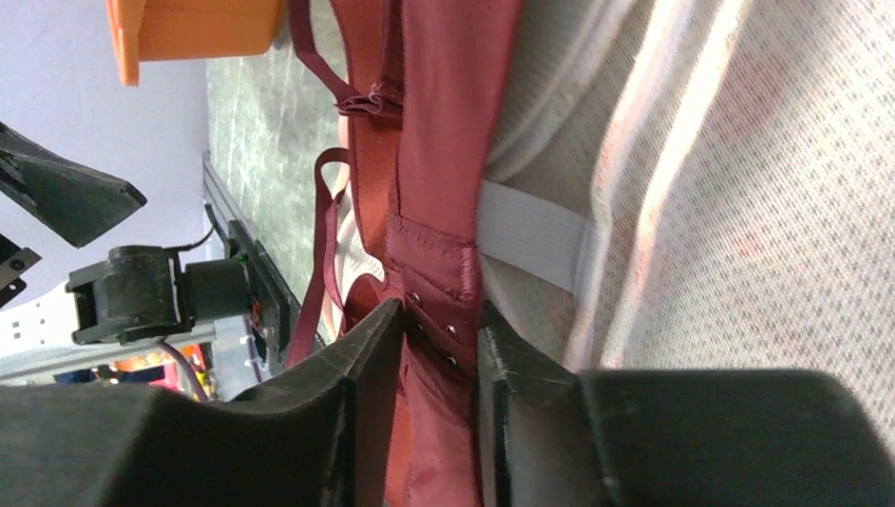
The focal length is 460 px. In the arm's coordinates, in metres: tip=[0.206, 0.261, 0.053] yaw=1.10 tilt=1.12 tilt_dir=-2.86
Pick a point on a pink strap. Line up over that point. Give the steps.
Pink strap: pixel (337, 153)
Where the gripper would land: (528, 292)
Gap right in the picture ≈ -0.151 m
Gap up in the picture ≈ 0.058 m
Picture right, in the arm's axes = (cos(yaw), sin(yaw)) = (cos(1.10), sin(1.10)) = (0.454, 0.891)
Picture up, in the arm's axes = (-sin(yaw), cos(yaw)) = (-0.891, 0.454)
Move = gap right × picture right + gap up × picture up = -0.151 × (0.454, 0.891) + 0.058 × (-0.891, 0.454) = (-0.120, -0.108) m
Target = tip + move = (0.206, 0.261) + (-0.120, -0.108) = (0.086, 0.153) m
Length of the move = √((-0.120)² + (-0.108)²) = 0.161 m
Lined up before moving (within 0.02 m)? 0.161 ≥ 0.02, so no
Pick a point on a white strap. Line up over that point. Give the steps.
White strap: pixel (532, 231)
Where the gripper would land: (528, 292)
Gap right in the picture ≈ 0.004 m
Gap up in the picture ≈ 0.023 m
Picture right, in the arm's axes = (cos(yaw), sin(yaw)) = (cos(1.10), sin(1.10)) = (0.454, 0.891)
Picture up, in the arm's axes = (-sin(yaw), cos(yaw)) = (-0.891, 0.454)
Move = gap right × picture right + gap up × picture up = 0.004 × (0.454, 0.891) + 0.023 × (-0.891, 0.454) = (-0.019, 0.014) m
Target = tip + move = (0.206, 0.261) + (-0.019, 0.014) = (0.187, 0.275) m
Length of the move = √((-0.019)² + 0.014²) = 0.024 m
Lined up before moving (within 0.02 m)? 0.024 ≥ 0.02, so no
